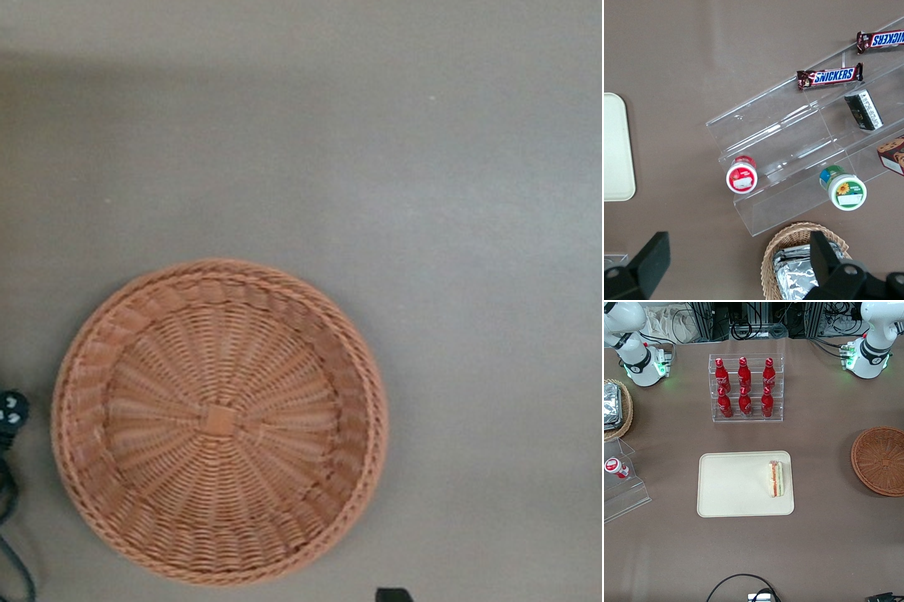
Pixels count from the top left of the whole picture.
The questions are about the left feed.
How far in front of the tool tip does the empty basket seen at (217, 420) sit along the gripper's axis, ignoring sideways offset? 432 millimetres
